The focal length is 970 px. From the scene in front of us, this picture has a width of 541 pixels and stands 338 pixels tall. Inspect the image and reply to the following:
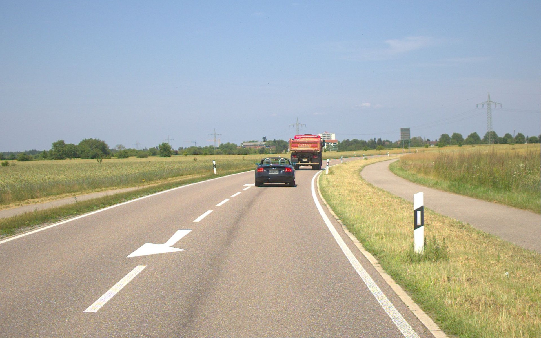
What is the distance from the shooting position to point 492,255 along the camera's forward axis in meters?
13.9

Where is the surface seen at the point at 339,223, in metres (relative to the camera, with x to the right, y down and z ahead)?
(1.50, 1.21, 20.25)

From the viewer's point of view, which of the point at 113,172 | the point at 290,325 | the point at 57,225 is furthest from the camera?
the point at 113,172

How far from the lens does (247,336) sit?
26.6ft

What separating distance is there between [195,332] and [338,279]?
388 centimetres

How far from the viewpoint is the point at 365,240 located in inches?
652

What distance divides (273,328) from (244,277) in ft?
10.5

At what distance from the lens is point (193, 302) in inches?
383

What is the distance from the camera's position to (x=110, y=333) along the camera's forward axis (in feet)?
26.5

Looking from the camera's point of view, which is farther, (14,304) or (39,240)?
(39,240)

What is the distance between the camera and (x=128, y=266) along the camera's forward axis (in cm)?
1270

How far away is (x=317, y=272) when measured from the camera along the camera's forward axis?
40.2 ft

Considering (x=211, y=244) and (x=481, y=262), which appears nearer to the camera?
(x=481, y=262)

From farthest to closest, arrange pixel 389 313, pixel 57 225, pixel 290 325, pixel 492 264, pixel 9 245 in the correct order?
pixel 57 225
pixel 9 245
pixel 492 264
pixel 389 313
pixel 290 325

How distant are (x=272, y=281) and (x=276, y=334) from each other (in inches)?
131

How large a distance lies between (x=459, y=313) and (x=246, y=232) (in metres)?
9.58

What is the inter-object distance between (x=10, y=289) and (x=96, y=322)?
2419 millimetres

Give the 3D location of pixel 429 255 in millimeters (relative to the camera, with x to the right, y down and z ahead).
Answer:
(2078, 1154, 12457)

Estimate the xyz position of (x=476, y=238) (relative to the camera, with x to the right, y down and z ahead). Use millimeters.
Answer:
(3754, 1310, 17417)

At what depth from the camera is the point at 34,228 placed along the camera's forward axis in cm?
1913

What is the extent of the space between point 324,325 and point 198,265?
4.66m

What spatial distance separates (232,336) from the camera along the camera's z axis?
26.5 feet

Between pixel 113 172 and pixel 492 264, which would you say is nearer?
pixel 492 264
